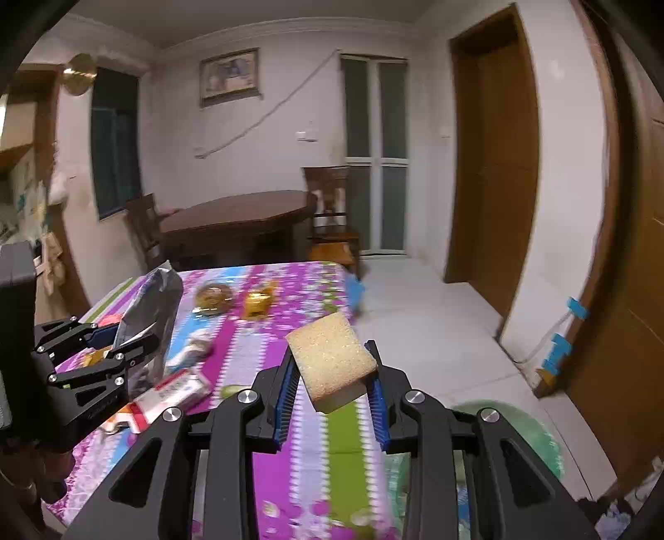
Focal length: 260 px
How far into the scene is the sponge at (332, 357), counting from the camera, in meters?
Roughly 0.099m from the viewpoint.
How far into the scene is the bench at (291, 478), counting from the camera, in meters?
Roughly 0.218m from the viewpoint.
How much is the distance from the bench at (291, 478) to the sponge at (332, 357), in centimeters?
I get 22.7cm.
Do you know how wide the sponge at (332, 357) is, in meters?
That'd be about 0.028m.
